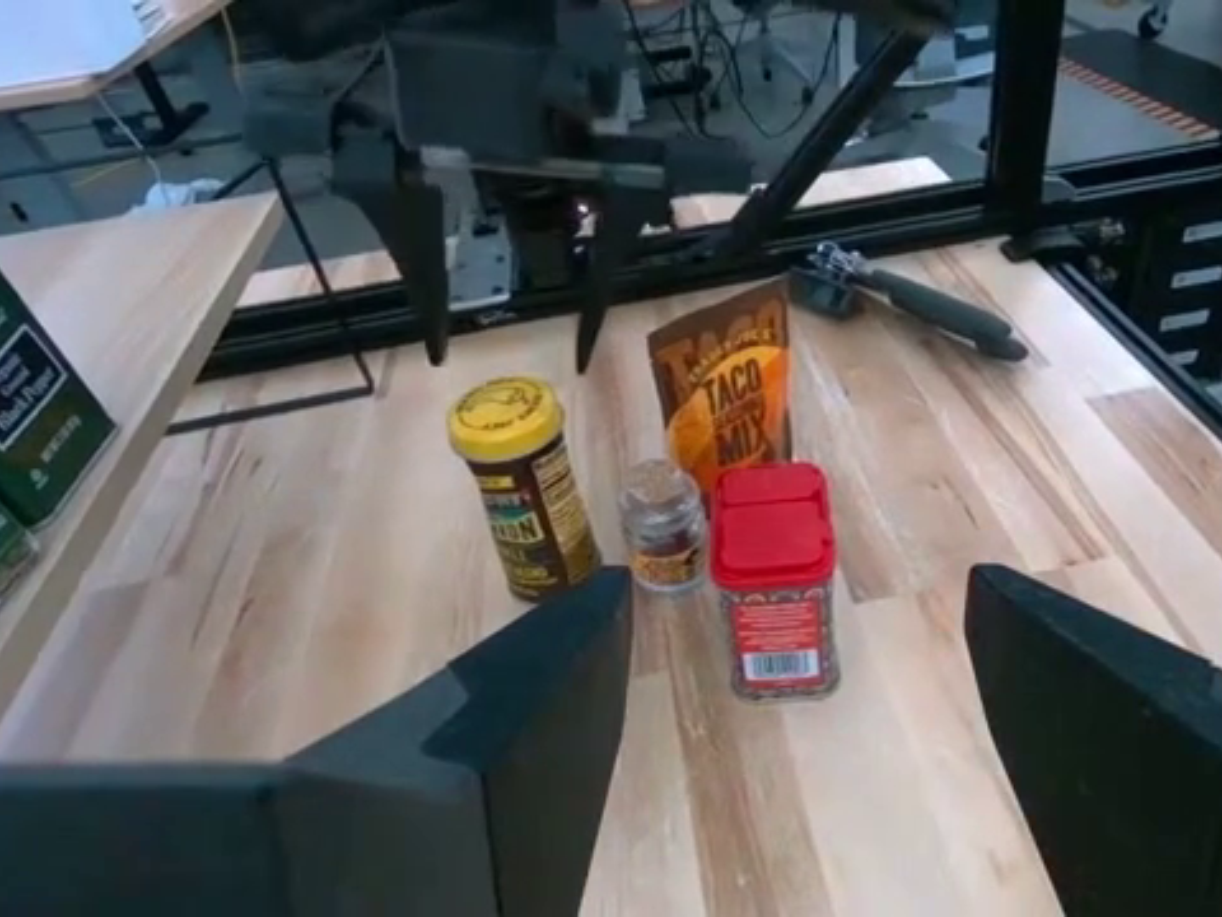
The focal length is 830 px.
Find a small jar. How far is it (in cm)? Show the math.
Location: (660, 500)
Edge pixels: (652, 459), (677, 592)
Apparent span = √((677 - 652)² + (592 - 459)²) = 135 px
Physical span ≈ 6.6 cm
Distance from the camera = focal length · physical span / apparent span = 830 · 6.6 / 135 = 40.6 cm
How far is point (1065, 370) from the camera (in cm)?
51.7
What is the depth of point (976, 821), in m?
0.31
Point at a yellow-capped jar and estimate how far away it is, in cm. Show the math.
Location: (507, 436)
Edge pixels: (484, 502), (568, 467)
Apparent span = √((568 - 484)² + (502 - 467)²) = 91 px
Physical span ≈ 4.1 cm
Distance from the camera = focal length · physical span / apparent span = 830 · 4.1 / 91 = 37.4 cm
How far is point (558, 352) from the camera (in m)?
0.60
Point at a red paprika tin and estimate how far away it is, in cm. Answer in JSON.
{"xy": [772, 551], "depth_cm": 31.4}
